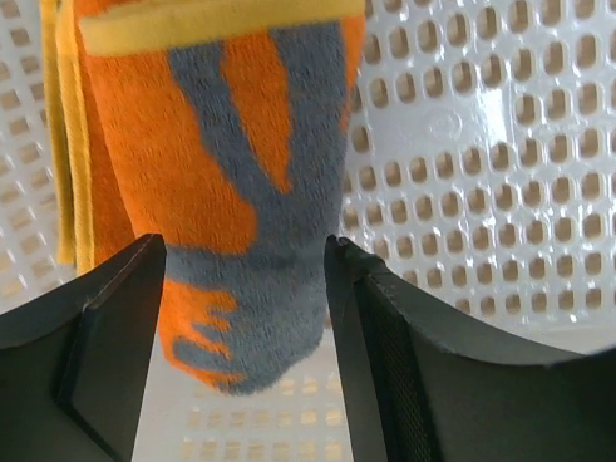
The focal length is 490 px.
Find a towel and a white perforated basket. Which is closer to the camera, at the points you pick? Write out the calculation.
Towel: at (212, 88), depth ≈ 13.2 cm
White perforated basket: at (498, 178), depth ≈ 18.5 cm
Compare the depths: 13.2 < 18.5
Closer: towel
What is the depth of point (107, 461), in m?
0.095
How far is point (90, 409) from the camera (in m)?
0.085
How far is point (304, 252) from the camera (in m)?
0.156
